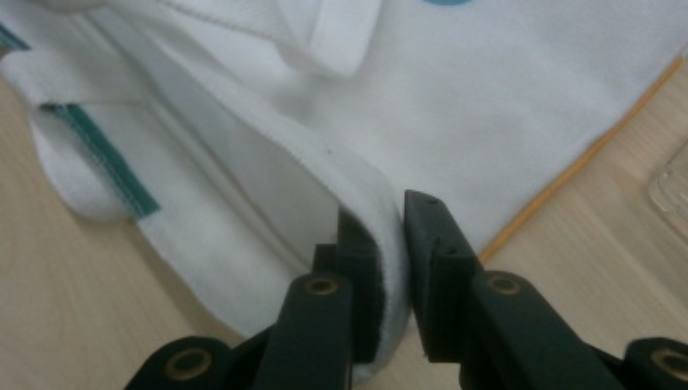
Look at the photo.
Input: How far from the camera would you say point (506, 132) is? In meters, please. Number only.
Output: 0.155
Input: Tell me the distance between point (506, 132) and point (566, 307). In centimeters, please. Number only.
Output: 6.9
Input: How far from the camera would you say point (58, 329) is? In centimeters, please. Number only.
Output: 12.2
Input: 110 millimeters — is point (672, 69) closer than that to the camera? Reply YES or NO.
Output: NO.
